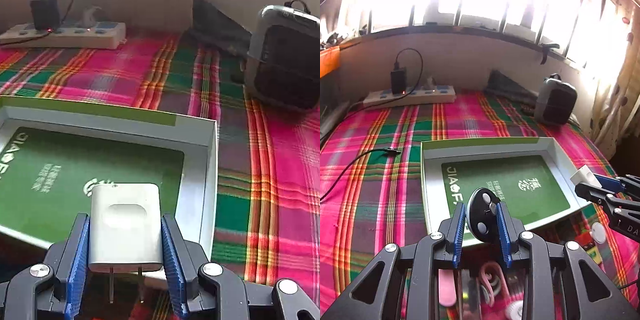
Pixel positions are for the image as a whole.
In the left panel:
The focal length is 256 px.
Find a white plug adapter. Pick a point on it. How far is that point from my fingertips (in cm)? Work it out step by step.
Where the fingertips would meet: at (125, 227), depth ≈ 12.9 cm
White plug adapter: at (125, 226), depth ≈ 10.4 cm
Ahead = object depth - fingertip depth = 10.4 - 12.9 = -2.5 cm
Right of the fingertips ≈ 0.0 cm
Down from the fingertips ≈ -0.8 cm
Distance = √(ahead² + right² + down²) = √((-2.5)² + 0.0² + (-0.8)²) = 2.6 cm
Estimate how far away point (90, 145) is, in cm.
25.3
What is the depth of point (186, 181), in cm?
22.0
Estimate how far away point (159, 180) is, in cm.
22.2
